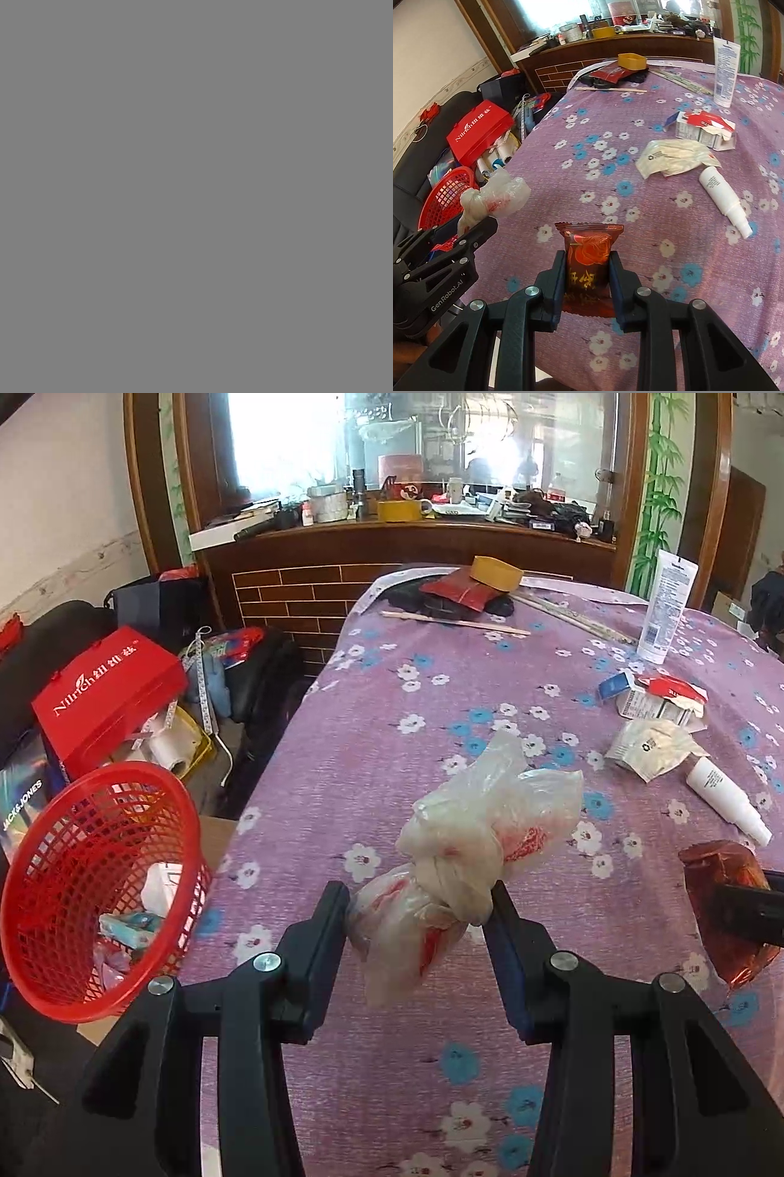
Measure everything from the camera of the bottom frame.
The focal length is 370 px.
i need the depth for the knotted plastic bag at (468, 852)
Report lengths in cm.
9.9 cm.
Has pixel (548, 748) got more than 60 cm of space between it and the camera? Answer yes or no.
No.
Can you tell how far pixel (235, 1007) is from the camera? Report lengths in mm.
62 mm.
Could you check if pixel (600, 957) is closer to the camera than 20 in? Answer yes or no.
Yes.
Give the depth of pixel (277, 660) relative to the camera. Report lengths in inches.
37.5 in.
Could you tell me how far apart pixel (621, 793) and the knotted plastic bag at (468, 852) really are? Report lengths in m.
0.215 m.
